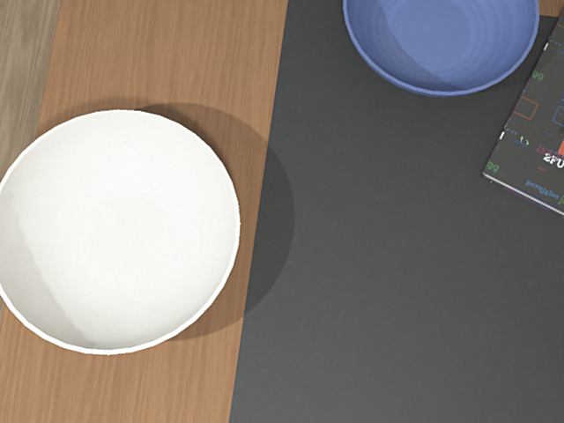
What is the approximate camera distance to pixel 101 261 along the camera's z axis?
0.60 metres

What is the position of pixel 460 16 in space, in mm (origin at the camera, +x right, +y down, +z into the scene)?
(163, -178, 660)

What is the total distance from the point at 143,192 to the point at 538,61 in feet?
1.20

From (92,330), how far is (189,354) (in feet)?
0.26

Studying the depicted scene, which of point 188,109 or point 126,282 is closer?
point 126,282

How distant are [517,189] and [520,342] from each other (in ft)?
0.41

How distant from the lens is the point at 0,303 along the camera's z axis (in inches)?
54.35

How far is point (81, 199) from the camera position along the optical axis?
0.61m

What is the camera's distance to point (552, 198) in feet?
1.99

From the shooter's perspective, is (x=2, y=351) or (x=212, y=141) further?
(x=212, y=141)

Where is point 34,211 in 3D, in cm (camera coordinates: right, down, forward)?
(-20.1, 0.0, 58.8)

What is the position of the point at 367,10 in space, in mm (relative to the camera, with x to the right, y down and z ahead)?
(76, -181, 650)

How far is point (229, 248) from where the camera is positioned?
1.836 ft

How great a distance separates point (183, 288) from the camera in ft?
1.91

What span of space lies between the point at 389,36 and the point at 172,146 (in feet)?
0.73

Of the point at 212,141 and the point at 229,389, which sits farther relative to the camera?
the point at 212,141

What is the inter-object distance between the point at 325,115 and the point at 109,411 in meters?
0.31

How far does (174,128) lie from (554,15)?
0.37m

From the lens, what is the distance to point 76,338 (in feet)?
1.78

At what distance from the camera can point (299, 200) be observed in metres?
0.61

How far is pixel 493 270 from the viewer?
60.0 cm
